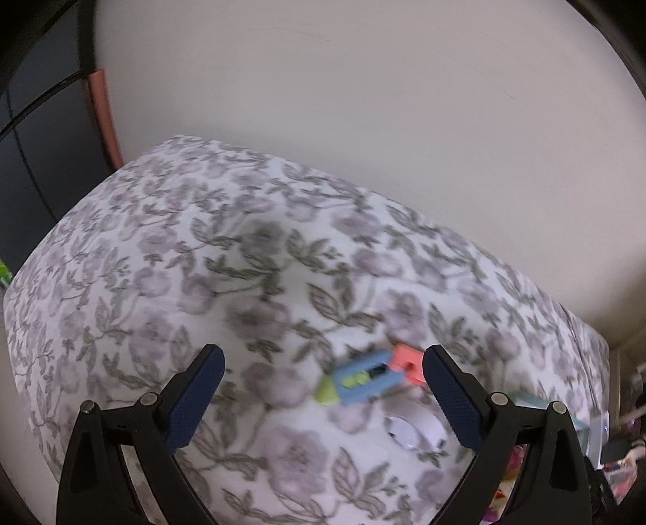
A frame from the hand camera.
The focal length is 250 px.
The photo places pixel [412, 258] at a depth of 328 mm.
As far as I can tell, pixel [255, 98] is 405 mm from the camera.
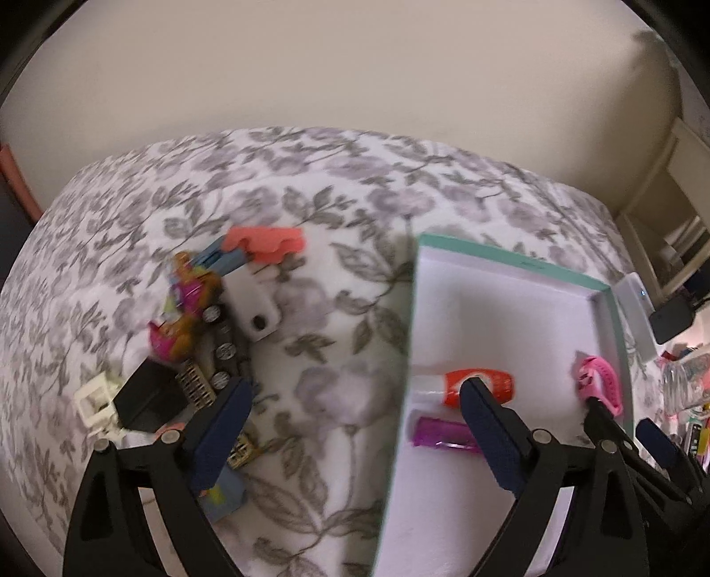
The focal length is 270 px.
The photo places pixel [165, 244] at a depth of 236 mm.
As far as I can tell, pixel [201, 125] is 360 mm from the camera.
